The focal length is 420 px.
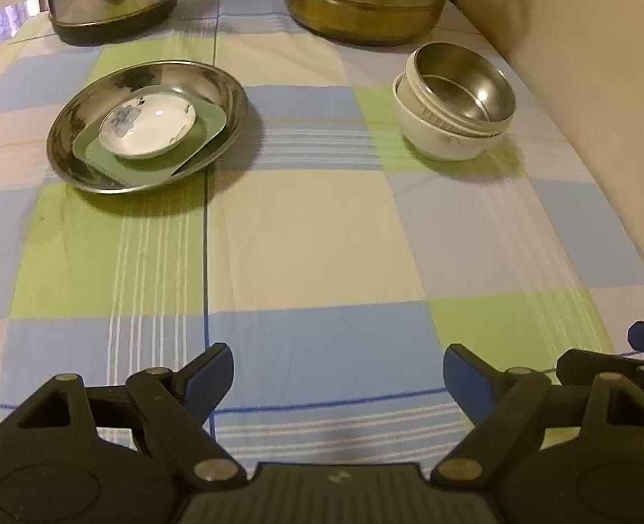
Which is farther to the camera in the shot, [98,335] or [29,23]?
[29,23]

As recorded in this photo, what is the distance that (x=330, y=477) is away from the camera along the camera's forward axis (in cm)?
6.0

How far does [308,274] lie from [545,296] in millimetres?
213

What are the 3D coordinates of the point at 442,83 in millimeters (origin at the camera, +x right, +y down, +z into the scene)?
(129, -192, 407)

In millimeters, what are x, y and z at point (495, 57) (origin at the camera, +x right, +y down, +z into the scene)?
(283, -334, 582)

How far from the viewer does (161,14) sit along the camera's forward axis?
52.9 centimetres

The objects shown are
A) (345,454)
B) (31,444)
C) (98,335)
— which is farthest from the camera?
(98,335)

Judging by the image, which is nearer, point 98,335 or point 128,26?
point 98,335

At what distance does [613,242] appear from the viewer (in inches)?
15.10

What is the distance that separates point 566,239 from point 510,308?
0.12m

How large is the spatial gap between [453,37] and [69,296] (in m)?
0.66

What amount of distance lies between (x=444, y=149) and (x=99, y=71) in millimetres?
450

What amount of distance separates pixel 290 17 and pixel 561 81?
42.4 centimetres

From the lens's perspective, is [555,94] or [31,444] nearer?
[31,444]

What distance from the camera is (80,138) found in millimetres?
370

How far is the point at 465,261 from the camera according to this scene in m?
0.35

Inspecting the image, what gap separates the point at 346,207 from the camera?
1.215 ft

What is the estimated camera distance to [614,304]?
33.9 cm

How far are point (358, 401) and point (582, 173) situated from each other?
402mm

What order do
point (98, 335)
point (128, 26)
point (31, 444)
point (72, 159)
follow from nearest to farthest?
point (31, 444) → point (98, 335) → point (72, 159) → point (128, 26)

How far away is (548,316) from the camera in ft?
1.07

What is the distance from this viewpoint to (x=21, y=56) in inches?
18.68

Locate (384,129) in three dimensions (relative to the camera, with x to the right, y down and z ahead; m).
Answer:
(0.068, -0.145, 0.438)
